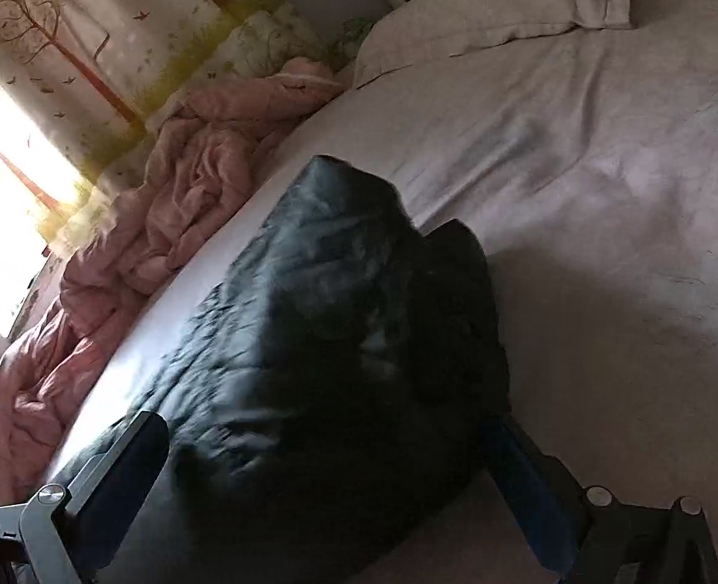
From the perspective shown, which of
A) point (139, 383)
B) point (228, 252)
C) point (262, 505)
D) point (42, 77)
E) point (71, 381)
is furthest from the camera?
point (42, 77)

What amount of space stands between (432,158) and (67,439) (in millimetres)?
840

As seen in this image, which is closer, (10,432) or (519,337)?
(519,337)

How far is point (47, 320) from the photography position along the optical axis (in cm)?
74.0

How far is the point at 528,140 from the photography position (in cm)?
23.9

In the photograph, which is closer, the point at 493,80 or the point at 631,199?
the point at 631,199

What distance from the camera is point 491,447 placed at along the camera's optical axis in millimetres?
104

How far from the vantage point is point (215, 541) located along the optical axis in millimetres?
92

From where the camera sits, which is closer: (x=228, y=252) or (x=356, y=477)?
(x=356, y=477)

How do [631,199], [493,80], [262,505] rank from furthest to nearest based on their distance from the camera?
[493,80]
[631,199]
[262,505]

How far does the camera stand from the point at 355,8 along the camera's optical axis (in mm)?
1087

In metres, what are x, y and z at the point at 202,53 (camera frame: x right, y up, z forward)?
(-0.458, 0.742, 0.919)

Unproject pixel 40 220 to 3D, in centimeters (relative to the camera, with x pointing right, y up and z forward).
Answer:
(-112.4, 27.4, 97.1)

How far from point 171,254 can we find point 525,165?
26.90 inches

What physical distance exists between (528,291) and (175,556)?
0.177 metres

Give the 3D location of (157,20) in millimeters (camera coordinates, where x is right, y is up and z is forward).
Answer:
(-588, 845, 807)

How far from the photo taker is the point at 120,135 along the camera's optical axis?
1.047m

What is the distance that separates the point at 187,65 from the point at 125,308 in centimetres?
76.6

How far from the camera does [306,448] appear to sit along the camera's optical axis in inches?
4.03

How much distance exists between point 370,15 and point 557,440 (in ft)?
4.791

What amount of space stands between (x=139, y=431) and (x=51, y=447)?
0.870 metres

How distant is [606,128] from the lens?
0.190 m

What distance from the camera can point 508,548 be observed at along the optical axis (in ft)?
0.312
